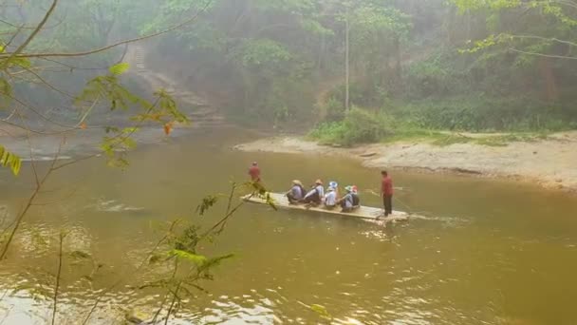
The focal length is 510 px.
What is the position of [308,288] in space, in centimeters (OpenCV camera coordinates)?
(41, 255, 1028)

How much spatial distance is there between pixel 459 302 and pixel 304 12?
96.3ft

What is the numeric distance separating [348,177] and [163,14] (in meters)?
19.8

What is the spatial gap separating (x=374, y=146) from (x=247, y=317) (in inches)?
714

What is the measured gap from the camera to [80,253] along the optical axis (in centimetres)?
396

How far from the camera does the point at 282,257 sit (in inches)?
477

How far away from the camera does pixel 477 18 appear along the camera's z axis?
30219mm

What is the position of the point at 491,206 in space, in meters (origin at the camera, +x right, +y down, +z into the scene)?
(6.50, 1.42, 16.25)

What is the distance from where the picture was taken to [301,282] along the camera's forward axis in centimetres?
1060

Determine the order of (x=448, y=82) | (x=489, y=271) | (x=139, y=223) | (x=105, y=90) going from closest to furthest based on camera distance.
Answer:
(x=105, y=90), (x=489, y=271), (x=139, y=223), (x=448, y=82)

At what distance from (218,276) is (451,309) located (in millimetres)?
4540

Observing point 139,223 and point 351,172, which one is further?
point 351,172

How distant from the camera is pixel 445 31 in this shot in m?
35.7

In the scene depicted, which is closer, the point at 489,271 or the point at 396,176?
the point at 489,271

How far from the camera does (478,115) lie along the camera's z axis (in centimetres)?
2734

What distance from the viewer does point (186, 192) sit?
18875mm

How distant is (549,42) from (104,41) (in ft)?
95.3

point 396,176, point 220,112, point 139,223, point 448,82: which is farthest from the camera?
point 220,112

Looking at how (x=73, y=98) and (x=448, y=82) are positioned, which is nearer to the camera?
(x=73, y=98)

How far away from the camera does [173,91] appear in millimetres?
39438

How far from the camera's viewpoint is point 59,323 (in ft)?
28.1

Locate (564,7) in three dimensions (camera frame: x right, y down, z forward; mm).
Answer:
(13131, -7391, 24109)

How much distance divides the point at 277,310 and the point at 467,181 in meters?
12.9
